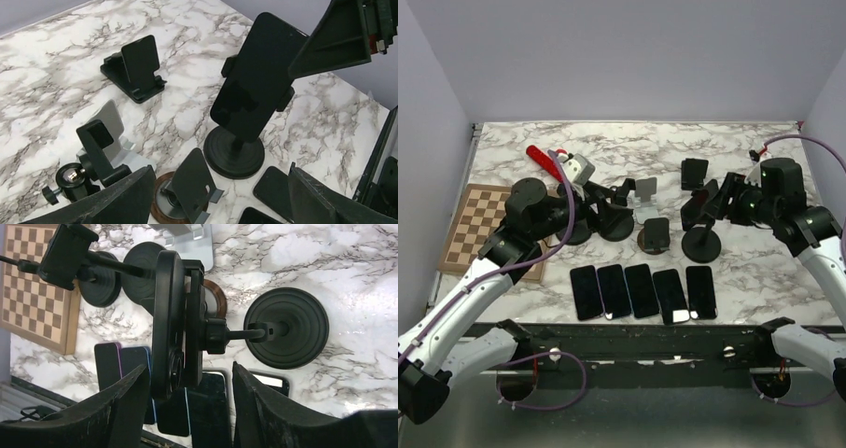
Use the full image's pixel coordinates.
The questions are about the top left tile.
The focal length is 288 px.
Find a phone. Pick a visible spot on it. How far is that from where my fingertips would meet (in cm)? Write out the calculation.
Where the fingertips would meet: at (220, 175), depth ≈ 14.9 cm
Phone: at (255, 76), depth ≈ 33.6 cm
Forward = object depth - fingertip depth = 33.6 - 14.9 = 18.7 cm
Right of the fingertips ≈ 3.2 cm
Down from the fingertips ≈ -9.2 cm
Straight-line distance = sqrt(forward^2 + right^2 + down^2) = sqrt(18.7^2 + 3.2^2 + (-9.2)^2) = 21.1 cm
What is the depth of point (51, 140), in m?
0.450
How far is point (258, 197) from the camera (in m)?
0.481
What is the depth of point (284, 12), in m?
0.756
